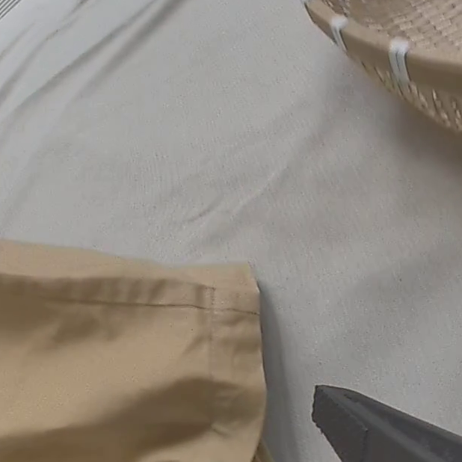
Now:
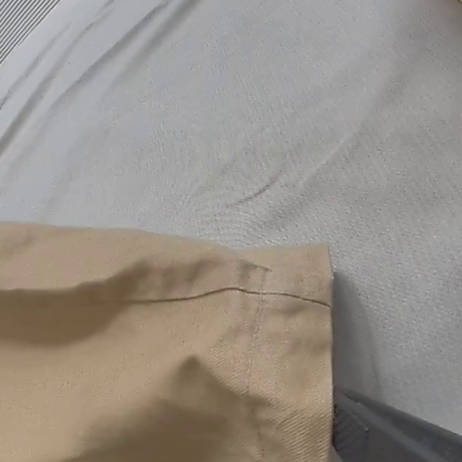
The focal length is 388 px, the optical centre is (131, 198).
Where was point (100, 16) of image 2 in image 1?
[65, 21]
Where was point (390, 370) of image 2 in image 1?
[293, 364]
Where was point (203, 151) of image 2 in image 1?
[156, 173]
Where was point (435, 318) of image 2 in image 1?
[329, 326]
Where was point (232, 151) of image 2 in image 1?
[181, 176]
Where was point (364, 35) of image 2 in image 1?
[299, 85]
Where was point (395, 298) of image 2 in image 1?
[300, 309]
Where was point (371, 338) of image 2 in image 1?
[280, 339]
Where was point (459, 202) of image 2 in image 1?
[355, 238]
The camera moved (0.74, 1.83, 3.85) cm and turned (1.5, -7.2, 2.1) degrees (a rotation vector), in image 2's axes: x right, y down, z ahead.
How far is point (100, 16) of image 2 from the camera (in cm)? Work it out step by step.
In image 1: (65, 21)
Lens distortion: too large to triangulate
Estimated depth ≈ 60.0 cm
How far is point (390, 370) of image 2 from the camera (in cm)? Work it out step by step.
In image 1: (293, 364)
Lens distortion: too large to triangulate
Estimated depth ≈ 11.6 cm
